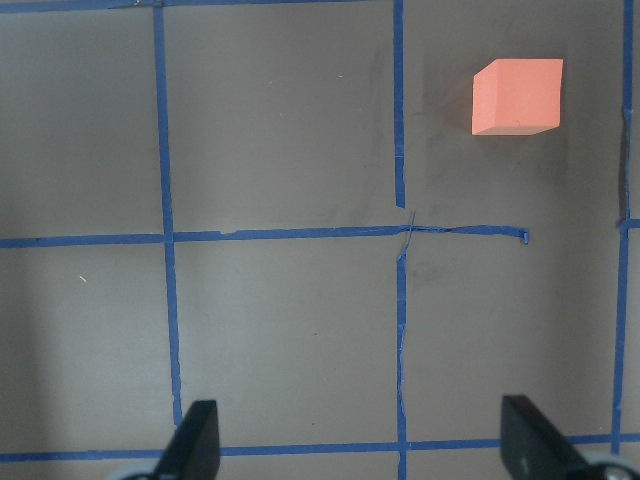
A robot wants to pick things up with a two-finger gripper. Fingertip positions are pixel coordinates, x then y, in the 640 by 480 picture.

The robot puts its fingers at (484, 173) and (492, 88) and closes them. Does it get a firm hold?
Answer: No

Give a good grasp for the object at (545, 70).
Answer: [[512, 53], [514, 146]]

